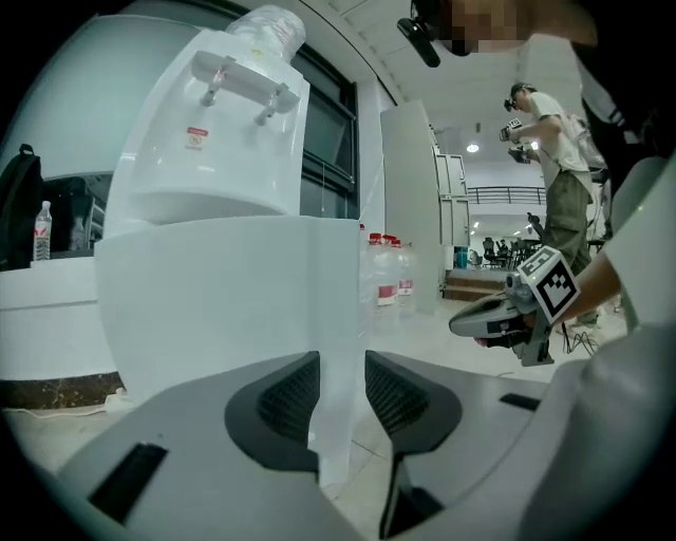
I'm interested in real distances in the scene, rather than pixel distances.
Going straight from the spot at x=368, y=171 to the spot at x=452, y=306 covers 139.5 centimeters.
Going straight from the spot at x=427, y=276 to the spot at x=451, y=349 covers 58.9 centimeters.
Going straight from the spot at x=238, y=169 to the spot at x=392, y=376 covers 33.2 centimeters.
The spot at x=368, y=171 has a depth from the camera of 128.4 centimeters.
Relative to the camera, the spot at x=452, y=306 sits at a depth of 118.3 centimeters.
